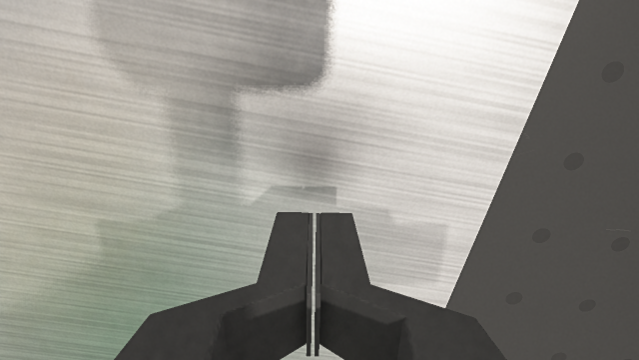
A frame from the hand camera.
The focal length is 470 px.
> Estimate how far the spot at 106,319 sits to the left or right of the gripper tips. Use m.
0.070 meters to the left or so.
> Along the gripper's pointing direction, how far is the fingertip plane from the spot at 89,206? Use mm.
Close to 21 millimeters.
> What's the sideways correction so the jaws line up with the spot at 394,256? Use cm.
Something like 2.5 centimeters to the right.
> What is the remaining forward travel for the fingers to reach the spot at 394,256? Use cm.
Around 2.1 centimeters to go.
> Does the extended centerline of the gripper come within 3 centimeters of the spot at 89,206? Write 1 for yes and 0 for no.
0
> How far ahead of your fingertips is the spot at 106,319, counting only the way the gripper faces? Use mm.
Close to 21 millimeters.
